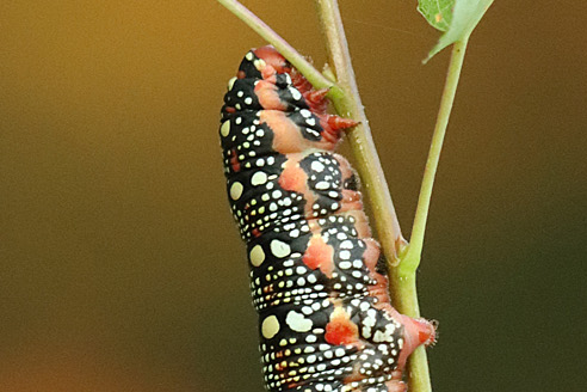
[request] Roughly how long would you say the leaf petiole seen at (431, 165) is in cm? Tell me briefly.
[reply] The overall length of the leaf petiole seen at (431, 165) works out to 2.2 cm.
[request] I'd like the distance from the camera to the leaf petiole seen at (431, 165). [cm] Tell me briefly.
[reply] The range from the camera to the leaf petiole seen at (431, 165) is 26.1 cm.
